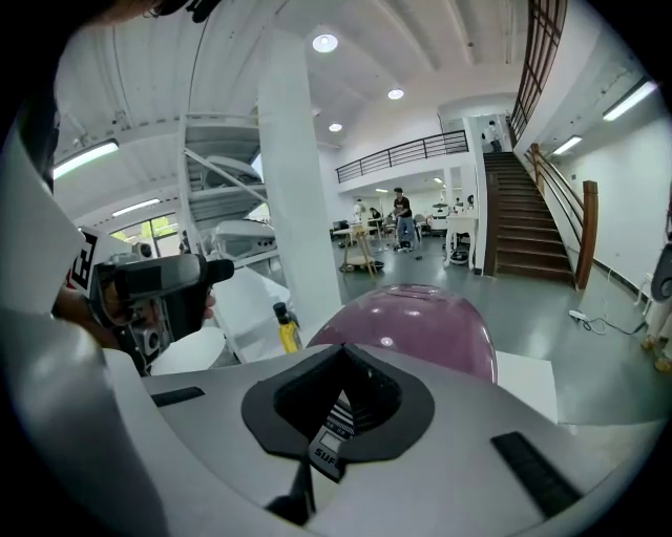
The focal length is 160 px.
(1) Is the bottle at [282, 327] further away from the camera than the lid at [420, 325]? Return JSON.
Solution: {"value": true}
(2) Is point [389, 250] further away from the camera than point [198, 219]? Return JSON.
Solution: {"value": true}
(3) Is point [305, 176] further away from the camera than point [422, 255]? Return JSON.
Solution: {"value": false}
(4) Is point [315, 196] further away from the camera than point [423, 140]? Return JSON.
Solution: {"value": false}
(5) What's the camera depth reading for point [435, 223]? I need it in millimetres. Return JSON.
Solution: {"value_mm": 4659}
(6) How far do you reckon the lid at [420, 325] is from the bottle at [282, 327]? I need it in millimetres. Return JSON.
Solution: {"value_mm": 339}
